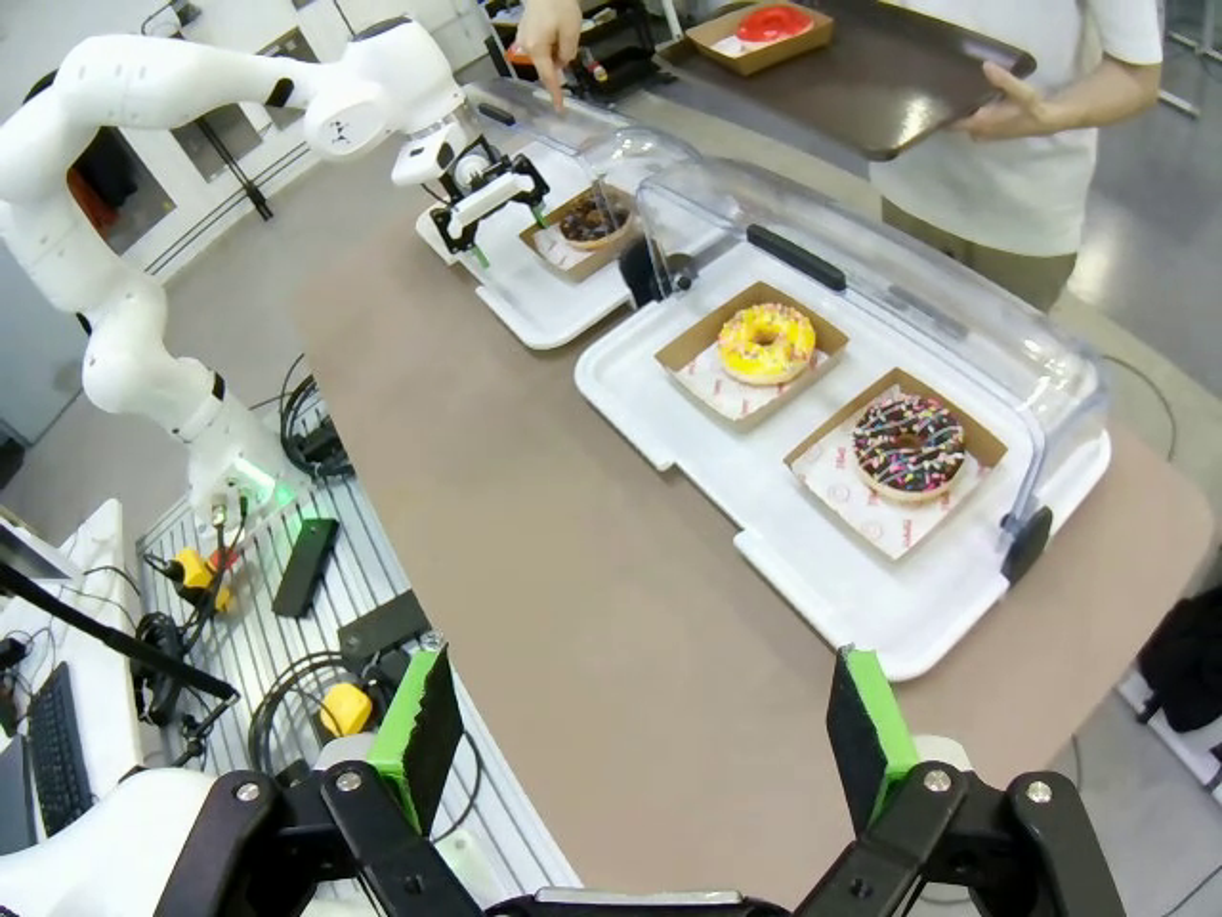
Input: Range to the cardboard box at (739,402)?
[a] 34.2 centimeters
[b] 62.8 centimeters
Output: [b] 62.8 centimeters
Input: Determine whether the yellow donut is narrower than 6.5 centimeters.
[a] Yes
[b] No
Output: [b] No
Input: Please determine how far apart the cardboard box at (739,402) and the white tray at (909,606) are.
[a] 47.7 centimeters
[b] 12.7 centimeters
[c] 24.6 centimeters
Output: [c] 24.6 centimeters
